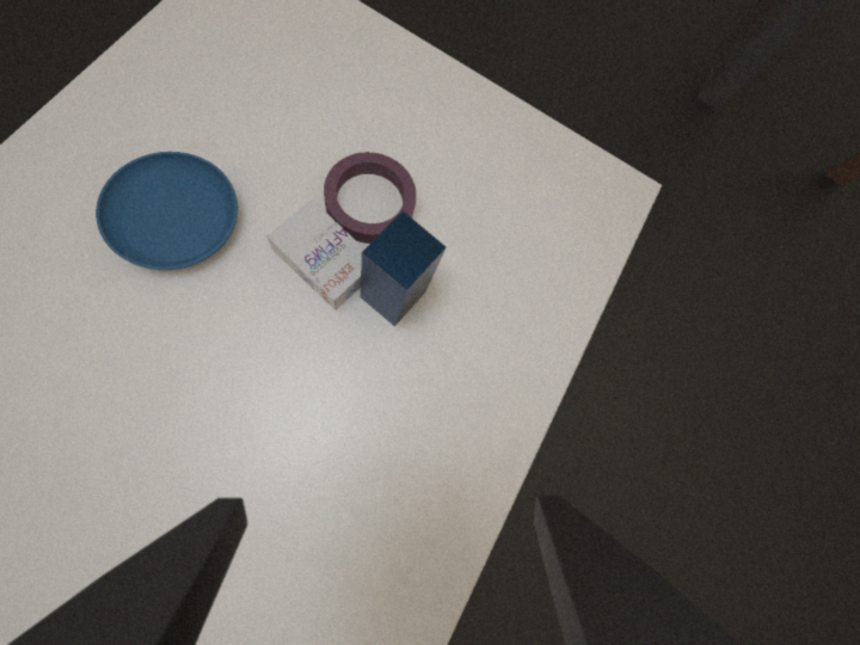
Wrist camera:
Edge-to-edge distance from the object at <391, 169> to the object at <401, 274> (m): 0.028
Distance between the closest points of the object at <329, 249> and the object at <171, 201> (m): 0.039
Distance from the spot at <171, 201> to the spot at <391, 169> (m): 0.239
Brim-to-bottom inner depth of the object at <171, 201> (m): 0.017
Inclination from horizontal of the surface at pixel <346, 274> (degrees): 0
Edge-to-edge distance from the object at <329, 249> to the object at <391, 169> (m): 0.006
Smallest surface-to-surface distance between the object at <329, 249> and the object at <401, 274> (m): 0.006
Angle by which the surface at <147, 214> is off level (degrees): 0
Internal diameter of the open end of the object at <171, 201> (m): 0.128
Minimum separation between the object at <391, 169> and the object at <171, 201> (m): 0.090
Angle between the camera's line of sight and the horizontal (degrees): 73
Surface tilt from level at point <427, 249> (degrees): 0
